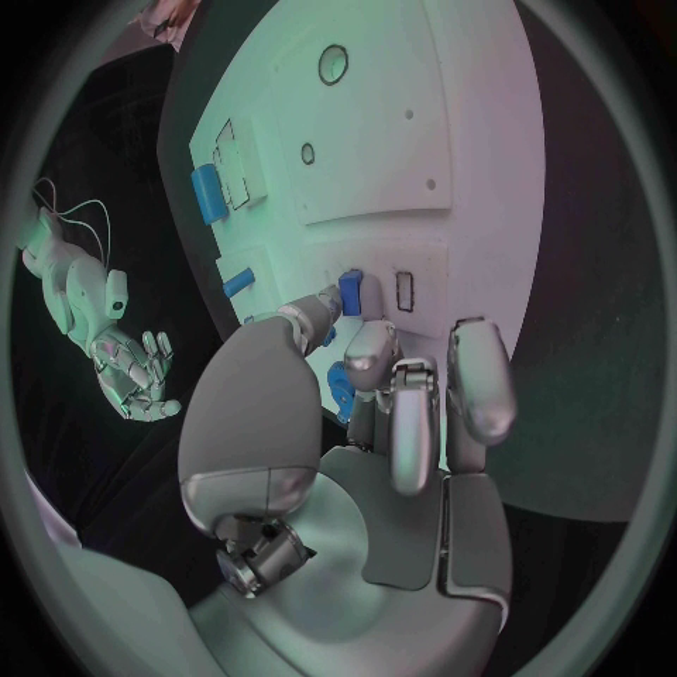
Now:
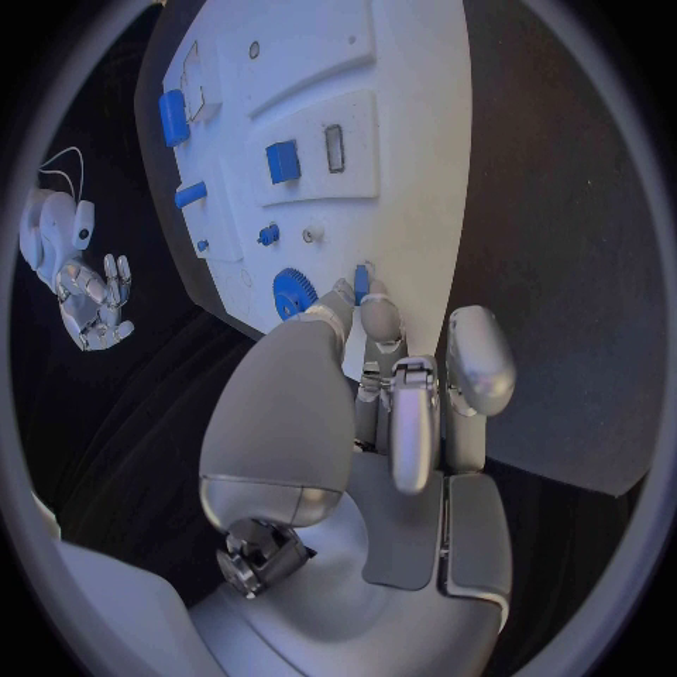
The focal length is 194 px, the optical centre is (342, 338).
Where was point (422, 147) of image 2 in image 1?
[485, 303]
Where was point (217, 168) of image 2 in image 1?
[265, 260]
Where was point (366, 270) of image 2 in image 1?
hidden
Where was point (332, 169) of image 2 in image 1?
[400, 308]
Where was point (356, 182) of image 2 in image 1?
[423, 323]
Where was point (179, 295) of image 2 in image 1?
[208, 334]
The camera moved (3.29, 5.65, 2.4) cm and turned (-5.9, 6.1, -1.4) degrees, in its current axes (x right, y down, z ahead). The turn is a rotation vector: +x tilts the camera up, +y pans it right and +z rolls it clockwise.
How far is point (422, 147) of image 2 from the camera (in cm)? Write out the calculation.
Same point in image 1: (485, 303)
Lens distortion: too large to triangulate
Depth ≈ 7.9 cm
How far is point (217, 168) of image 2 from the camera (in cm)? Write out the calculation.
Same point in image 1: (265, 260)
Lens distortion: too large to triangulate
Depth ≈ 14.9 cm
